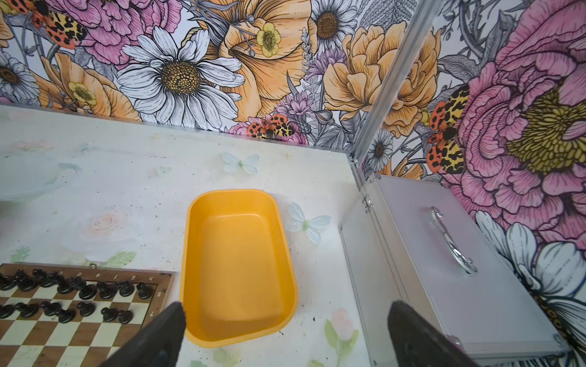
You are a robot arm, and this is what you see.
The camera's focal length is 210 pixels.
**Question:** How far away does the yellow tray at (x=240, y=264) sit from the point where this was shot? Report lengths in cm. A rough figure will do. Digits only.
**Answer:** 38

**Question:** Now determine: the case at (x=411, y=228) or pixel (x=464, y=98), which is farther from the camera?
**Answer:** pixel (x=464, y=98)

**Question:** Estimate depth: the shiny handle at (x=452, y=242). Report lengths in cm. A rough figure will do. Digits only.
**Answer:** 28

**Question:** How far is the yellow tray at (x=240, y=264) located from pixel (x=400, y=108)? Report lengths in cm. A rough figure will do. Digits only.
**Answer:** 54

